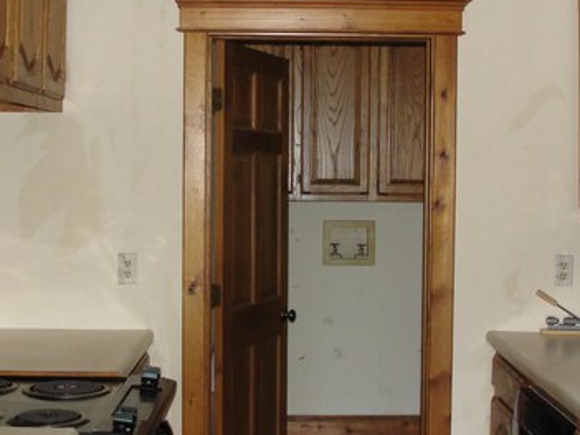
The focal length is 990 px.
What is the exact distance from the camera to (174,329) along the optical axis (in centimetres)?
362

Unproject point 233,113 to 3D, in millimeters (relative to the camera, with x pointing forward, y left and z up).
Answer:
(3813, 218, 403)

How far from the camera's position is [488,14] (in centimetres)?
363

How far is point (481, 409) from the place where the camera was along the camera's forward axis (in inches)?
146

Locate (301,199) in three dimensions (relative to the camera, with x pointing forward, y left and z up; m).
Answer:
(5.07, -0.06, 0.09)

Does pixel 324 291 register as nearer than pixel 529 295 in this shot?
No

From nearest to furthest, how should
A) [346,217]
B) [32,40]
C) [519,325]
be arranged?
[32,40], [519,325], [346,217]

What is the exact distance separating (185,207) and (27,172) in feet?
1.94

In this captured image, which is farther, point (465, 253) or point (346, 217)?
point (346, 217)

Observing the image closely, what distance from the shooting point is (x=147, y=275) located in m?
3.61

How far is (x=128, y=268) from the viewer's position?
361cm

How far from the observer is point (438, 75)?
361cm

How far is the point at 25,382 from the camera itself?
9.35 ft

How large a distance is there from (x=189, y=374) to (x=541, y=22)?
5.97ft

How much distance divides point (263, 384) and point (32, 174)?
134 cm

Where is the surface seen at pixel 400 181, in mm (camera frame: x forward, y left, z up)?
(5084, -568, 187)

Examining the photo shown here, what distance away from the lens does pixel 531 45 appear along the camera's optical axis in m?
3.63

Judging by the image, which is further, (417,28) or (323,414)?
(323,414)

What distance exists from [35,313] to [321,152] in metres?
1.96

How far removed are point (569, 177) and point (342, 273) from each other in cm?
199

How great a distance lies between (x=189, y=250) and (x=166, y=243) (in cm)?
9

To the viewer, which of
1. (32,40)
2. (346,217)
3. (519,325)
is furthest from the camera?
(346,217)

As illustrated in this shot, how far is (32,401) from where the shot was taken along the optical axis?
261cm
